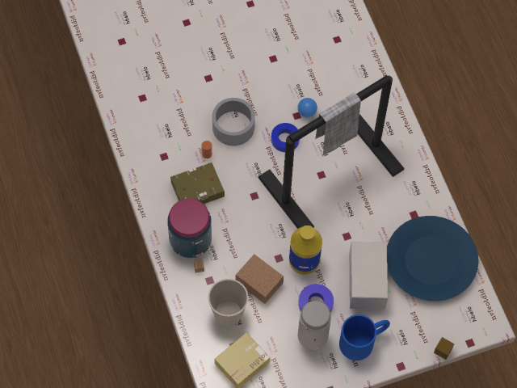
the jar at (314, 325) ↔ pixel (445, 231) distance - 0.4m
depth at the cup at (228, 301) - 3.1m
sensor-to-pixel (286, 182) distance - 3.1m
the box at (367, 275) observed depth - 3.0m
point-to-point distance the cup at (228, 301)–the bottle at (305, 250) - 0.2m
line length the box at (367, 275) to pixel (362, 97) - 0.4m
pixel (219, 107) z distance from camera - 3.2m
